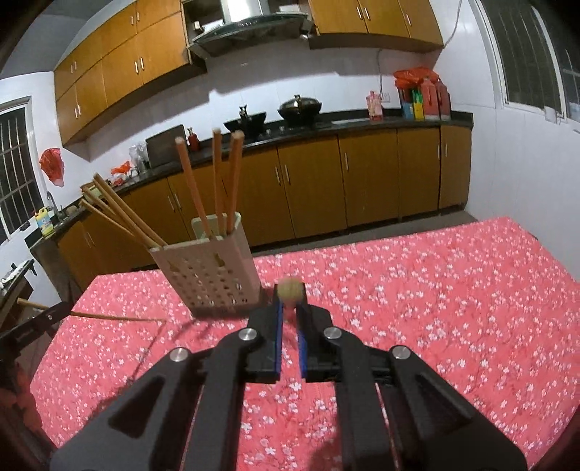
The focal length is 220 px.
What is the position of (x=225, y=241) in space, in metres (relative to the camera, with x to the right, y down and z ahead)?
(-0.073, 0.006, 0.248)

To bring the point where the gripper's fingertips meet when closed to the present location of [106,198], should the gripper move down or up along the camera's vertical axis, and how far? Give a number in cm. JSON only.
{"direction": "up", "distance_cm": 8.0}

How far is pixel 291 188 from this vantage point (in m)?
1.395

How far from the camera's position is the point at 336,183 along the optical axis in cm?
139.2

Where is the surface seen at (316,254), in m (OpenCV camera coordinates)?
(0.052, 0.035, 0.423)

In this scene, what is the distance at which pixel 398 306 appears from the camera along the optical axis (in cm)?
27.9

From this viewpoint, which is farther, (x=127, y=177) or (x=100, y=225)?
(x=127, y=177)

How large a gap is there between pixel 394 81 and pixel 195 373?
7.193ft

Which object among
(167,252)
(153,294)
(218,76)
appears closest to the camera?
(167,252)

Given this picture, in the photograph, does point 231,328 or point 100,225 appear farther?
point 100,225

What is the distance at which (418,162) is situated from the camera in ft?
4.324

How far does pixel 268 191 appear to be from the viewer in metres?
1.393

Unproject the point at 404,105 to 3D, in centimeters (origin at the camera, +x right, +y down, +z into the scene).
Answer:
(97.4, -110.1, 146.1)

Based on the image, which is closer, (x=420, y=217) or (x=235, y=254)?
(x=235, y=254)

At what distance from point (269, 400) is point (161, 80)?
6.448ft

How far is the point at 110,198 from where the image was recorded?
0.631ft

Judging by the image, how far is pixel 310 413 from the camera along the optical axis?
0.179 m

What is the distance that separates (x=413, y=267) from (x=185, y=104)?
79.77 inches

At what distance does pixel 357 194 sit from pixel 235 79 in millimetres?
1364

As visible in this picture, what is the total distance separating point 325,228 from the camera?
1566 mm

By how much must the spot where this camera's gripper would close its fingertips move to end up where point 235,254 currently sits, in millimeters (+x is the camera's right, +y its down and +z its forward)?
(-65, -14, 133)

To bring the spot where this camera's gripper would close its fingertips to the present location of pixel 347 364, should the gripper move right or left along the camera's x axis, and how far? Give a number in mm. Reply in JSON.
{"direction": "right", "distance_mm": 18}

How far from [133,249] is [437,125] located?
256.4 centimetres

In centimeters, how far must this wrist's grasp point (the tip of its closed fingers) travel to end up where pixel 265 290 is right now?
24.5

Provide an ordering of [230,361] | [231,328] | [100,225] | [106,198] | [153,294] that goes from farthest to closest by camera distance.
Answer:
[100,225]
[153,294]
[231,328]
[106,198]
[230,361]

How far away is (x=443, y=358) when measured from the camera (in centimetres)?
18.8

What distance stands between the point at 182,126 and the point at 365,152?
4.943 ft
